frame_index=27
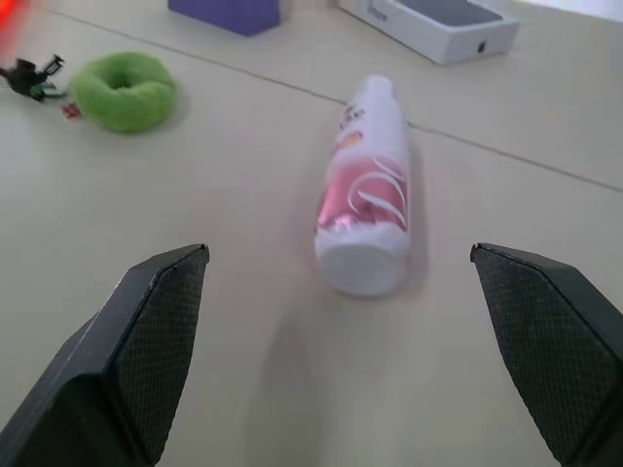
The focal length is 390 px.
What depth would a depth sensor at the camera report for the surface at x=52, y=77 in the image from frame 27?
Approximately 27.4 cm.

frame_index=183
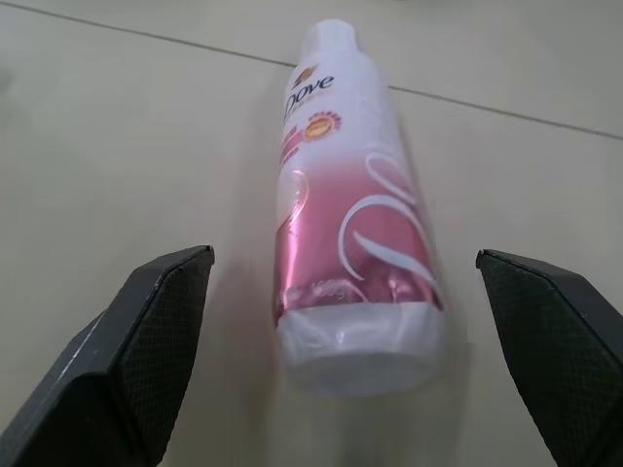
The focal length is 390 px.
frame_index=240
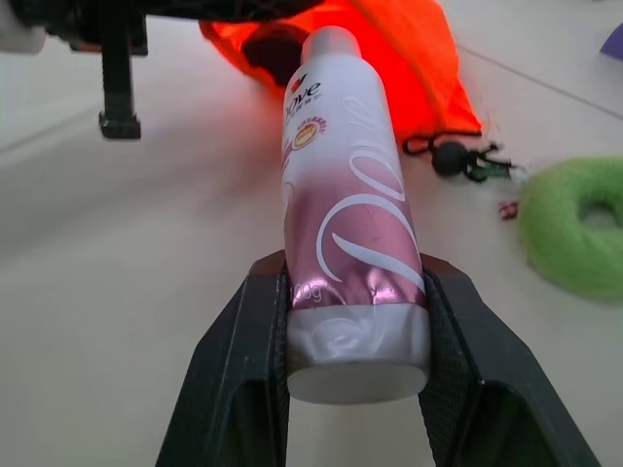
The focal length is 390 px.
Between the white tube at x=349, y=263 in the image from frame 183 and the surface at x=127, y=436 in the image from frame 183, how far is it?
Best guess: 5.0 cm.

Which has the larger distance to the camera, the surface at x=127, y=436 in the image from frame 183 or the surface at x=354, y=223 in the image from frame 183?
The surface at x=354, y=223 in the image from frame 183 is more distant.

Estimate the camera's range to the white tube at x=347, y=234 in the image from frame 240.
7.7 cm, roughly.

